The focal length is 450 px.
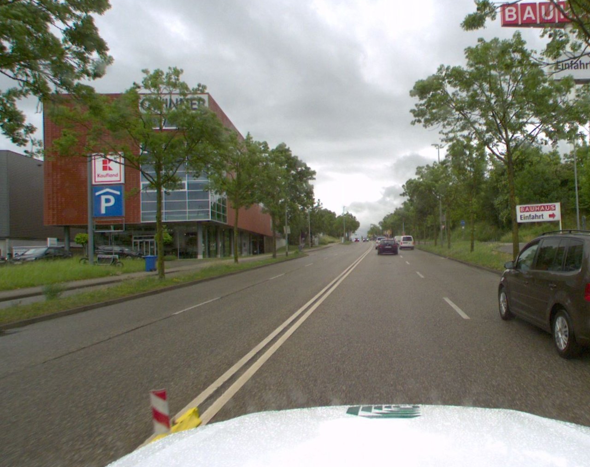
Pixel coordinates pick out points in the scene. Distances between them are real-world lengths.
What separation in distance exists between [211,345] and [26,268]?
23113 mm

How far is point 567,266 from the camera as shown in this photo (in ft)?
17.2

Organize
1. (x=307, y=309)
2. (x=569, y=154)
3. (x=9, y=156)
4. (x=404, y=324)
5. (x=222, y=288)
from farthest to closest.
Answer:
(x=9, y=156) > (x=569, y=154) > (x=222, y=288) > (x=307, y=309) > (x=404, y=324)

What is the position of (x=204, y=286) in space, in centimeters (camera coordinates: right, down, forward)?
(-328, 204, 1833)

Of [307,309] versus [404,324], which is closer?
[404,324]

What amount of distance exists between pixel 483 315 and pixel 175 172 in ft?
49.3

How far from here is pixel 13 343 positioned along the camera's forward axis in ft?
29.5

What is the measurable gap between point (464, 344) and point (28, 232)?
7235cm

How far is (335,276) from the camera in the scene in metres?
18.6

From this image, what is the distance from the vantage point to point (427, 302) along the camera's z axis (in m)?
10.2

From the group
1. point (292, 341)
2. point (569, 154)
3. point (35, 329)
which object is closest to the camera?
point (292, 341)

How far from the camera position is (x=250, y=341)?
7.04 m

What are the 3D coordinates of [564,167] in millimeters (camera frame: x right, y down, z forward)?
(29396, -7083, 44092)

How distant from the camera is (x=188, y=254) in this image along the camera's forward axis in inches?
2127

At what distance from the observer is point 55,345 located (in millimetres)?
8513

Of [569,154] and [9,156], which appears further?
[9,156]

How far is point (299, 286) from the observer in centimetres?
1534

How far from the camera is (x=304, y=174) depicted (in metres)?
39.4

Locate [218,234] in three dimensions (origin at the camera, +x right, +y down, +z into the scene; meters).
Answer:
(-8.86, 0.10, 58.70)

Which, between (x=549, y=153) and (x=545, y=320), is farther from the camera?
(x=549, y=153)

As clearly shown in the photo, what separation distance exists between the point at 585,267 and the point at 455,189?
3343 cm

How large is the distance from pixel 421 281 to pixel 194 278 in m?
10.7

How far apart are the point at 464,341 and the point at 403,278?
404 inches
